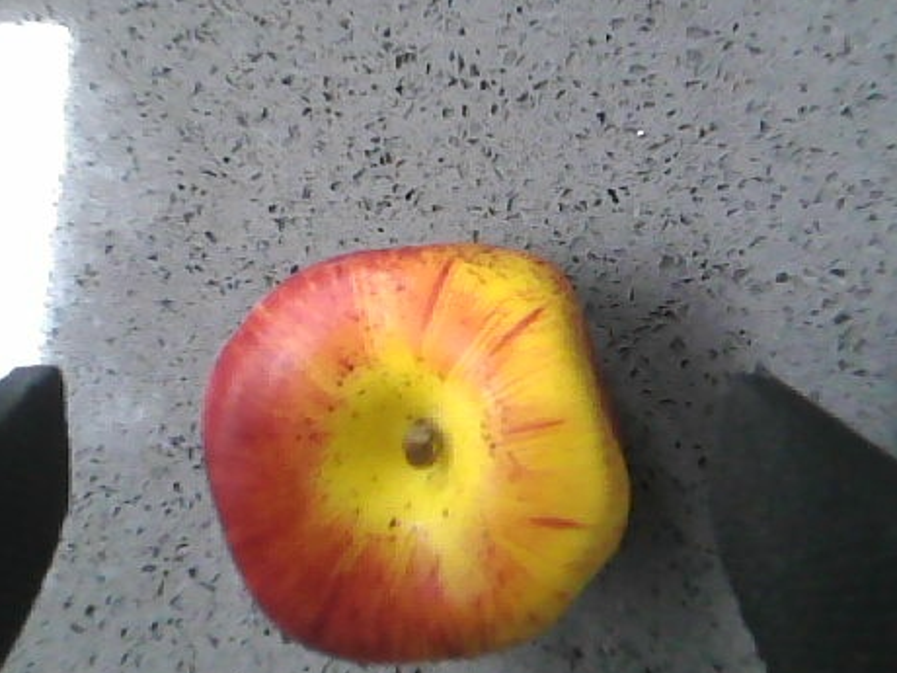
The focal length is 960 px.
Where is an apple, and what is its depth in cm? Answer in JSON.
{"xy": [416, 469], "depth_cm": 13.8}
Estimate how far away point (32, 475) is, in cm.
10.5
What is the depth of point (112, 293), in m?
0.210
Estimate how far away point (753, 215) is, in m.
0.196
